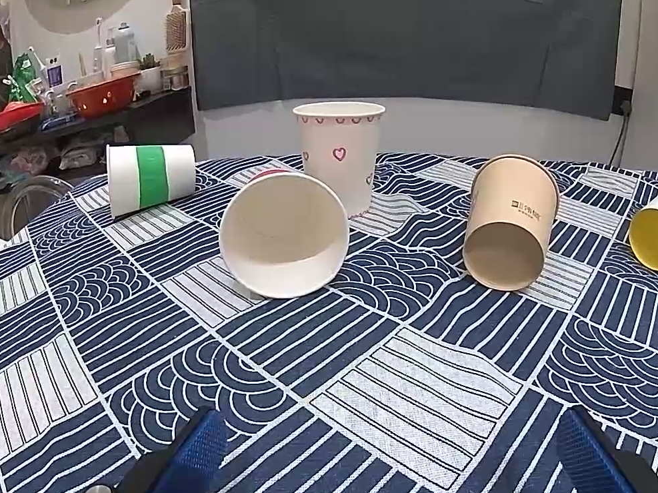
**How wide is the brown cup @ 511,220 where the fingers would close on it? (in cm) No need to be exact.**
5 centimetres wide.

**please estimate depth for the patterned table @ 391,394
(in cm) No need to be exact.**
Roughly 18 centimetres.

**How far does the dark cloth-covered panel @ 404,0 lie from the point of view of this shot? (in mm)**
807 millimetres, roughly.

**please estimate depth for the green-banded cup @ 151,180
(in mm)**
327 millimetres from the camera.

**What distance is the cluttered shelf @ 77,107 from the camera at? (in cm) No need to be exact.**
Looks like 61 centimetres.

